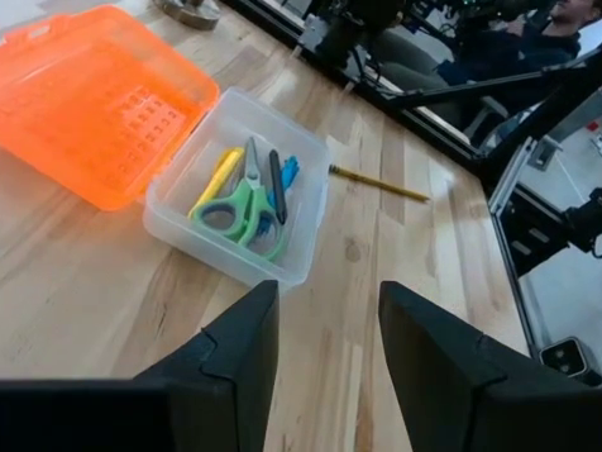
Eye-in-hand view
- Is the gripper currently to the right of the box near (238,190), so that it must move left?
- Yes
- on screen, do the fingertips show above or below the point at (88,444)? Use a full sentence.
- In the image, the fingertips are above the point at (88,444).
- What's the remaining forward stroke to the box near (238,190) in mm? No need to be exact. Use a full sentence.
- Looking down the gripper's axis, the fingertips are behind the box near (238,190) by 250 mm.
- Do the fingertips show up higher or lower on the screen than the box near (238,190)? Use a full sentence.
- In the picture, the fingertips appear lower than the box near (238,190).
